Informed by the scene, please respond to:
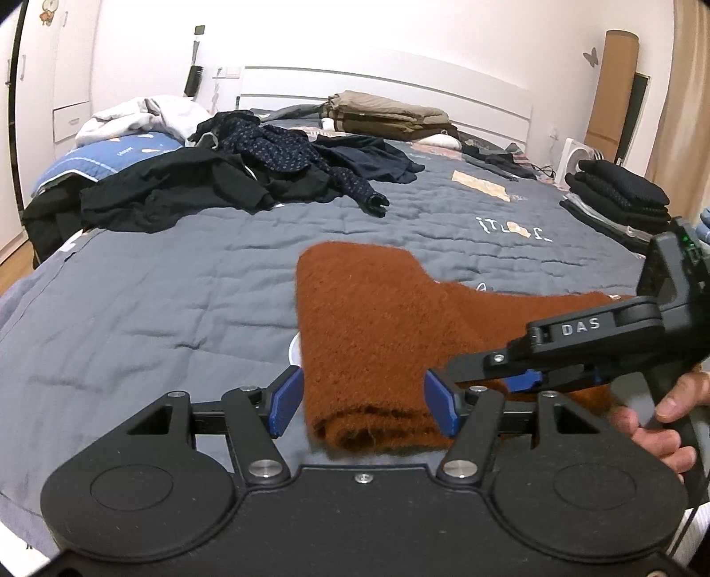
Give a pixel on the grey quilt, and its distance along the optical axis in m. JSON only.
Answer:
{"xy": [155, 289], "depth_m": 0.297}

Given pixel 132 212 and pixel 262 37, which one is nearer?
pixel 132 212

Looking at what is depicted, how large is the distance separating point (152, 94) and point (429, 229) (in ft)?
6.316

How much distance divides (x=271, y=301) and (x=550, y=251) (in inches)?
21.65

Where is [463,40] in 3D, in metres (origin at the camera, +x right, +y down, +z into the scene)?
(0.565, -1.439, 1.429)

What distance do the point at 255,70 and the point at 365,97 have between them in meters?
0.656

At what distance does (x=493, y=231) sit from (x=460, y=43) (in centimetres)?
157.2

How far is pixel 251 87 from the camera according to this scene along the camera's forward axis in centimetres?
146.3

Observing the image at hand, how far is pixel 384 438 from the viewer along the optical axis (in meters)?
0.195

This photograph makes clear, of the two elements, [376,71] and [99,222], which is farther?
[376,71]

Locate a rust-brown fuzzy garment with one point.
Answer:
[377,320]

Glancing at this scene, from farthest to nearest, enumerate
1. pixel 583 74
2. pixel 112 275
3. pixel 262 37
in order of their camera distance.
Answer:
pixel 583 74, pixel 262 37, pixel 112 275

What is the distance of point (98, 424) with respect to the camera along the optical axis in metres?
0.165

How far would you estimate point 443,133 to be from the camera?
1.513 meters

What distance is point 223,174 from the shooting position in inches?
19.15

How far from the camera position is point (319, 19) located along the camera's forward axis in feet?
4.315

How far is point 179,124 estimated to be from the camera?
794 millimetres

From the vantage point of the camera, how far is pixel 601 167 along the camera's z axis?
79.5 cm

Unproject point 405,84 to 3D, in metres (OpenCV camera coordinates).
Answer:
(0.219, -1.125, 1.534)
